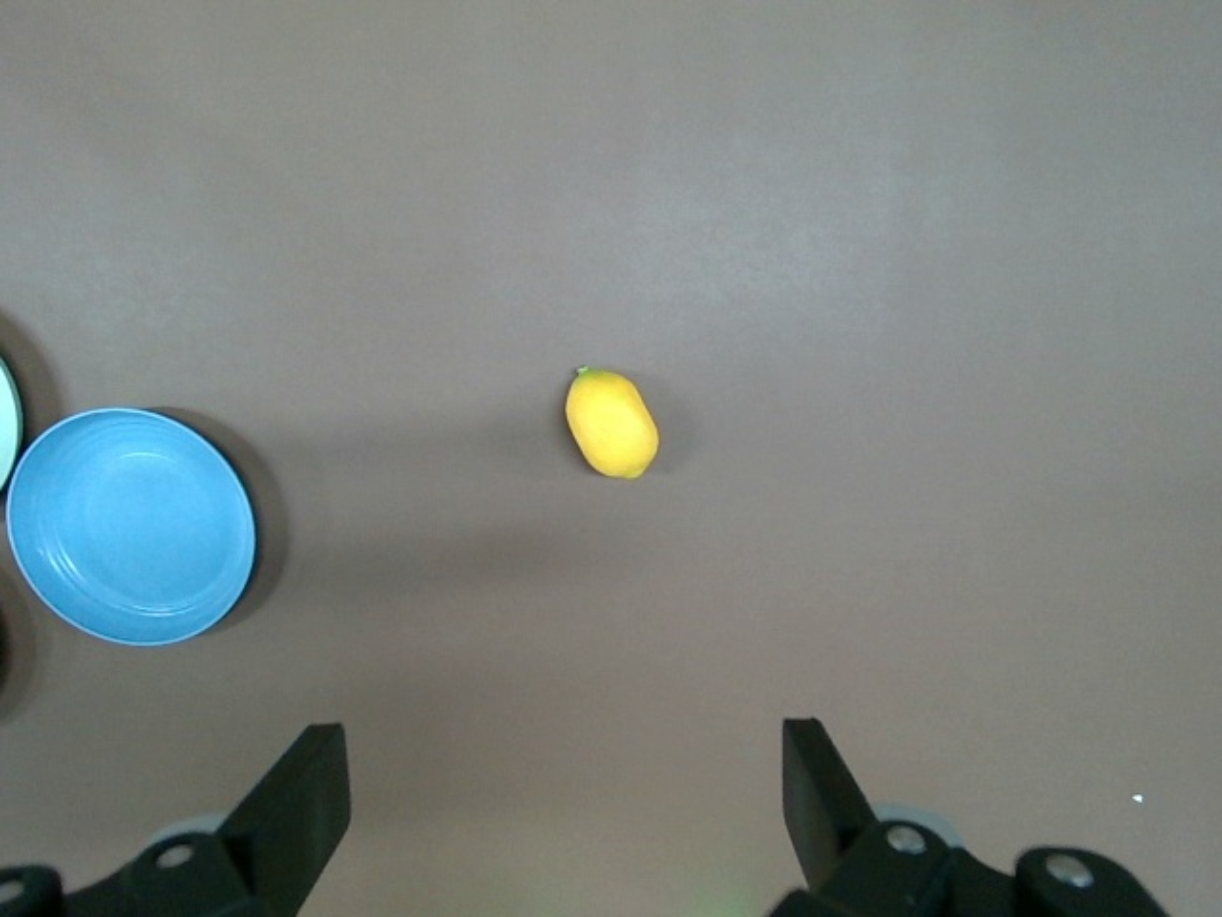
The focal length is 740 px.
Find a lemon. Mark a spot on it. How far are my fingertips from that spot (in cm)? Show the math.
Where the fingertips would meet: at (566, 730), depth ≈ 16.4 cm
Lemon: at (613, 428), depth ≈ 54.8 cm
Forward = object depth - fingertip depth = 54.8 - 16.4 = 38.4 cm
Right of the fingertips ≈ 1.0 cm
Down from the fingertips ≈ -8.4 cm
Straight-line distance = sqrt(forward^2 + right^2 + down^2) = sqrt(38.4^2 + 1.0^2 + (-8.4)^2) = 39.3 cm
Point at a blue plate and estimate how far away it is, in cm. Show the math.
Pixel: (128, 514)
Opposite edges: (131, 409), (131, 644)
Apparent size = 644 - 409 = 235 px
True size ≈ 19.6 cm
Distance from the camera = focal length * true size / apparent size = 740 * 19.6 / 235 = 61.7 cm
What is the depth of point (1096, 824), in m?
0.665
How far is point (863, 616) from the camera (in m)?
0.630
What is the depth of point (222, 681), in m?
0.643
